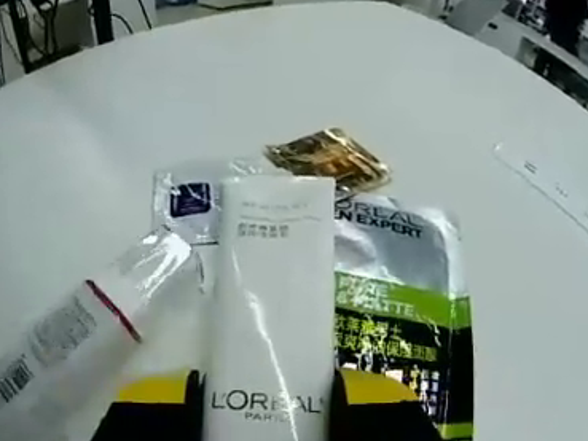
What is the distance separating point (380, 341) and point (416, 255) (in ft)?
0.186

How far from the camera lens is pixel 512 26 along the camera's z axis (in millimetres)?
1445

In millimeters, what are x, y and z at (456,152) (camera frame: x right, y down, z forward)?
(140, -59, 262)

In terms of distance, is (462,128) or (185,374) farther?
(462,128)

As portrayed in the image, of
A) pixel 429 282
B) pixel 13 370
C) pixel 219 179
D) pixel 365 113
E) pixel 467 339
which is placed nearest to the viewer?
pixel 13 370

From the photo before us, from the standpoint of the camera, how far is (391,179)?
222mm

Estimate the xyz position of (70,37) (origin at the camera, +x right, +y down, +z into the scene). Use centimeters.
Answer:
(-126.4, -108.0, 141.9)

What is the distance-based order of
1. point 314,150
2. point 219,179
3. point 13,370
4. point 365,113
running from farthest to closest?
point 365,113 > point 314,150 > point 219,179 > point 13,370

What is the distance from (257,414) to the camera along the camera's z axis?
3.71 inches

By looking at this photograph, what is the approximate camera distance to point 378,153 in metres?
0.240

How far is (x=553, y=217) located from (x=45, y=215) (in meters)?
0.379

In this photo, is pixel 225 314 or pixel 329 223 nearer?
pixel 225 314

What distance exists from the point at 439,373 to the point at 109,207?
0.634 ft

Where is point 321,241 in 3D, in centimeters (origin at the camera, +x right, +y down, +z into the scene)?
(1.2, 0.9, 14.6)

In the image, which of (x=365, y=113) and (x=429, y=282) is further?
(x=365, y=113)

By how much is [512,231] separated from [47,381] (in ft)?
0.918

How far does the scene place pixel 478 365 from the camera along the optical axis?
0.138 metres

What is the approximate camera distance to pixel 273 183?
0.556 ft

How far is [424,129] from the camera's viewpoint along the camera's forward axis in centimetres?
27.7

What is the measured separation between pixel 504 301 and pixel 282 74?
277 mm

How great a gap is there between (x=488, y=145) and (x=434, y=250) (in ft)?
0.580

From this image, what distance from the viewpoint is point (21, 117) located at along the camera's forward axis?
0.754 ft

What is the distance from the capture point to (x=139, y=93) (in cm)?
26.5
